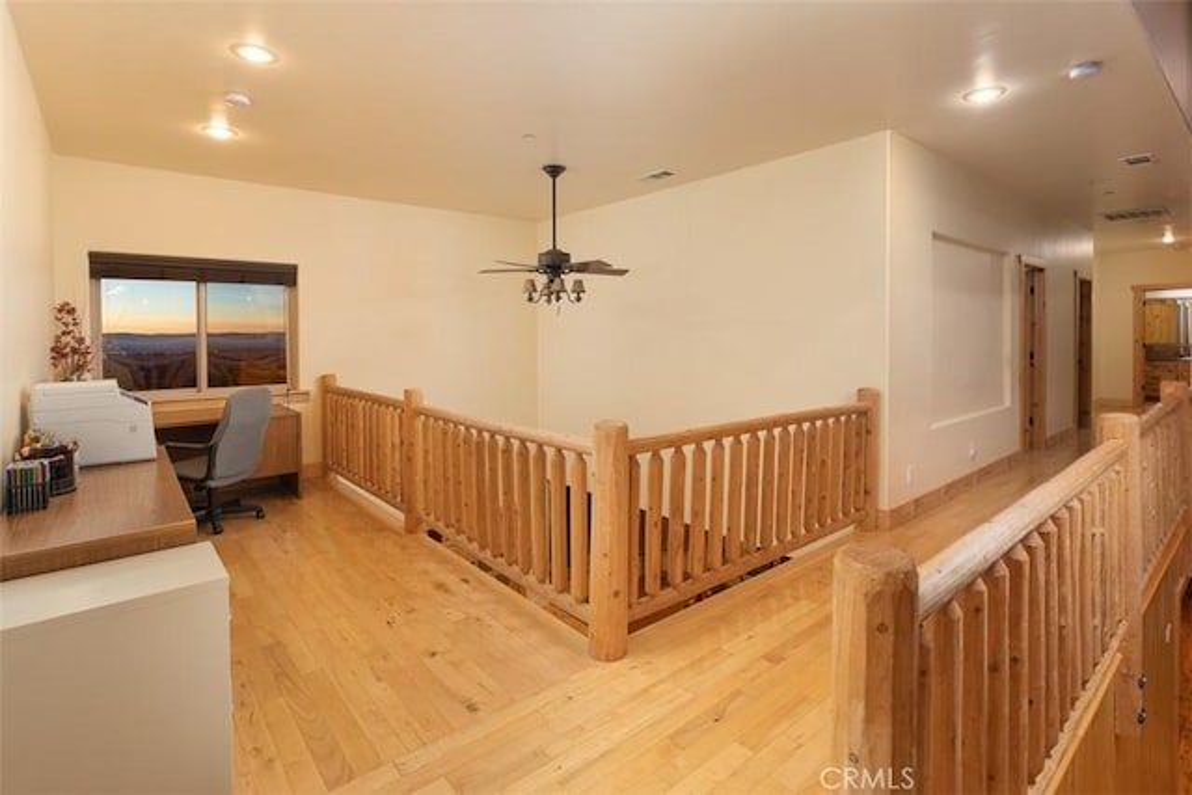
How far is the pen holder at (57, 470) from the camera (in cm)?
214.6
